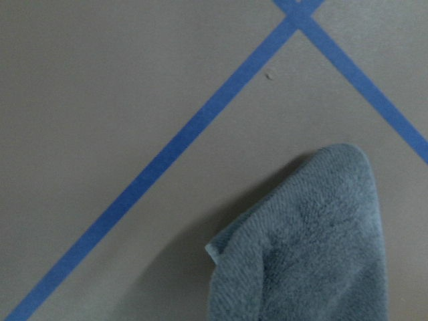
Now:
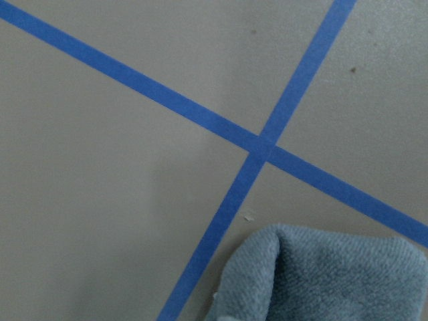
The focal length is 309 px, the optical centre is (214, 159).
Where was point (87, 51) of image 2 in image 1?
out of view
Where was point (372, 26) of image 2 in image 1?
out of view
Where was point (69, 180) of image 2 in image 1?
out of view
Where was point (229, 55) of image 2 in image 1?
out of view
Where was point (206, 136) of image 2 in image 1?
out of view
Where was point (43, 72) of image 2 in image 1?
out of view
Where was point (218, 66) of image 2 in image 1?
out of view
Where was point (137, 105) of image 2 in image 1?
out of view
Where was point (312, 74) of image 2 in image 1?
out of view
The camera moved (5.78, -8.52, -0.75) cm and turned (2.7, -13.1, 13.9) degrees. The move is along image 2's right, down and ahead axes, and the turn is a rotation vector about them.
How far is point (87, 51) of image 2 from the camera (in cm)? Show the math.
Match in image 1: out of view, so can't triangulate
Depth: about 17.7 cm
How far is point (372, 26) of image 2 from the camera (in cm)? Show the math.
Match in image 1: out of view, so can't triangulate
Depth: about 15.7 cm
